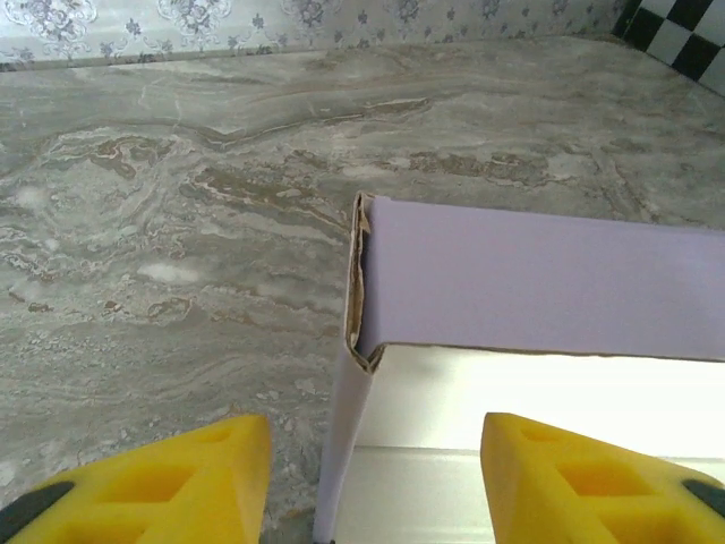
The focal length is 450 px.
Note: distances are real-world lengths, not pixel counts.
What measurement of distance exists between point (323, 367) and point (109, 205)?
0.573 feet

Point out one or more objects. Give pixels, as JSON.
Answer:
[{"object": "thin standing side wall", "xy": [347, 453]}]

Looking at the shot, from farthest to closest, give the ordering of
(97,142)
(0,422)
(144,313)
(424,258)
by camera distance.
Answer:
(97,142) → (144,313) → (0,422) → (424,258)

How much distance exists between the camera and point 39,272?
0.239 m

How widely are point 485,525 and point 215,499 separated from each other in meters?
0.156

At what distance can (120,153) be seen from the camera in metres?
0.311

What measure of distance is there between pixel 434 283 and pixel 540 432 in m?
0.033

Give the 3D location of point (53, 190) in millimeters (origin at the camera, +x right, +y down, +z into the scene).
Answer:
(-200, -52, 280)

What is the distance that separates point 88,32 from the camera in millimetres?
392

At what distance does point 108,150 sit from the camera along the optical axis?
1.024 ft

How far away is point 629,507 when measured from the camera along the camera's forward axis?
5.7cm

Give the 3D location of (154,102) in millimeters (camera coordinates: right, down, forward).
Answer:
(-173, -138, 357)

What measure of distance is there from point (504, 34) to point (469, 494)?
578 millimetres

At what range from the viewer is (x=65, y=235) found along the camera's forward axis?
0.845 feet

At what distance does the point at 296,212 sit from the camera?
0.295 m

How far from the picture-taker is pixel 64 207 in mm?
271

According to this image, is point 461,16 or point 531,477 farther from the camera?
point 461,16

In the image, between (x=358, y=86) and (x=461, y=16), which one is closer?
(x=358, y=86)
